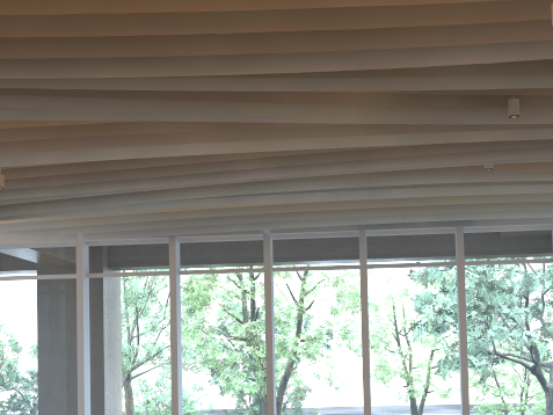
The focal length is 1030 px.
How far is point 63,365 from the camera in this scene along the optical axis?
594 inches

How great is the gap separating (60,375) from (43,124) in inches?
266

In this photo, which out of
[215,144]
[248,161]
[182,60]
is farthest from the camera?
[248,161]

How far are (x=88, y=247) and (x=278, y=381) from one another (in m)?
3.46

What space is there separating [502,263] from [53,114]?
27.3 ft

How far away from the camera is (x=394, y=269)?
48.4 ft

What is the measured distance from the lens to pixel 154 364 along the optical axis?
1493 cm

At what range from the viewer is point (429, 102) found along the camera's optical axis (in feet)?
26.7

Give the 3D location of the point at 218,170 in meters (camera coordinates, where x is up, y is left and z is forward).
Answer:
(0.36, 0.59, 10.57)

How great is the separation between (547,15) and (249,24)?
1.84m

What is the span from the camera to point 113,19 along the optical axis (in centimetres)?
660

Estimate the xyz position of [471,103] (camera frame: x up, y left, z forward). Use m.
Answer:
(0.81, -1.54, 8.19)

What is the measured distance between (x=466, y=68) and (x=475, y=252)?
7677 millimetres

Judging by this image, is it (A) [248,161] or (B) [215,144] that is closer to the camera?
(B) [215,144]

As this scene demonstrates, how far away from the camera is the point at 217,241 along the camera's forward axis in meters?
15.1

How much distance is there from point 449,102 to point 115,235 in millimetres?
7925

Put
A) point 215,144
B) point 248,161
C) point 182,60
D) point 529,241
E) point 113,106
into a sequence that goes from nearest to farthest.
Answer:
point 182,60, point 113,106, point 215,144, point 248,161, point 529,241

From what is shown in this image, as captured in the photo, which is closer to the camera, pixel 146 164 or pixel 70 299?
pixel 146 164

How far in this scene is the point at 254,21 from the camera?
21.6 ft

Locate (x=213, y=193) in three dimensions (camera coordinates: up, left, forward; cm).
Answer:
(16, 70, 1159)

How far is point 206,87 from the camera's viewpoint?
7.26m

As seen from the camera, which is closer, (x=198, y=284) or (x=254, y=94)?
(x=254, y=94)

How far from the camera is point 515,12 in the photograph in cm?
645
